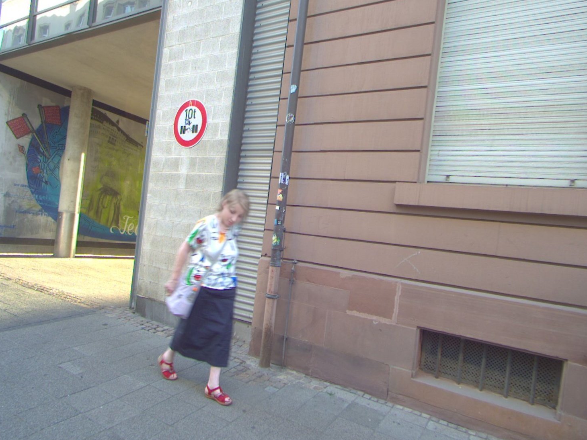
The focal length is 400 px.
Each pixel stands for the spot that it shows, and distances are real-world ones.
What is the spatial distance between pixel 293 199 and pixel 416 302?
1.55 meters

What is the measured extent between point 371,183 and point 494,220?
42.3 inches

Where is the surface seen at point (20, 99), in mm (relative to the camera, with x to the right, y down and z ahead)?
(-6563, -2775, 9477)

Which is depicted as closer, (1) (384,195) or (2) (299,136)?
(1) (384,195)

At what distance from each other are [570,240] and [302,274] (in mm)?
2180

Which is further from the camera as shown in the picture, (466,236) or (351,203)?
(351,203)

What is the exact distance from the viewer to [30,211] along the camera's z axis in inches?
387

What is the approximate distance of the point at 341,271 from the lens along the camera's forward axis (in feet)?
12.2

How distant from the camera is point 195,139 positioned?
4.85 metres

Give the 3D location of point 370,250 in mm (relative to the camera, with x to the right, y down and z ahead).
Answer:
(701, 272, 3642)

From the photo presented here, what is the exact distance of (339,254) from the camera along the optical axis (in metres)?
3.80

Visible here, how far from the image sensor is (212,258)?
10.3ft

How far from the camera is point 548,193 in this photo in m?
2.96

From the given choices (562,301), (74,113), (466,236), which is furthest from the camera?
(74,113)

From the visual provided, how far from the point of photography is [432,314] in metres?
3.27

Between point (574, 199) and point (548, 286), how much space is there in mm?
627

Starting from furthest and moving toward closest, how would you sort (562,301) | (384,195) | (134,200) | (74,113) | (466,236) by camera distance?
1. (134,200)
2. (74,113)
3. (384,195)
4. (466,236)
5. (562,301)

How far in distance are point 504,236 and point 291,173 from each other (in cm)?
199

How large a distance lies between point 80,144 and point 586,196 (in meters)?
10.5

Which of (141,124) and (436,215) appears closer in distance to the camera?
(436,215)

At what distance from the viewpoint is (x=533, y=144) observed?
130 inches

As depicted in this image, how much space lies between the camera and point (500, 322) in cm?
304

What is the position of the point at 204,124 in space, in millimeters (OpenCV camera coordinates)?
(-1074, -1106, 4807)
